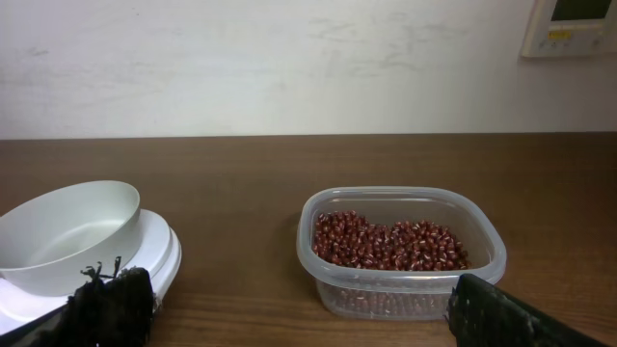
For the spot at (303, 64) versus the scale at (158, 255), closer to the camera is the scale at (158, 255).
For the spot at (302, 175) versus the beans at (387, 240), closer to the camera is the beans at (387, 240).
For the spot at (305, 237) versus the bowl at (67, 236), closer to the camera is the spot at (305, 237).
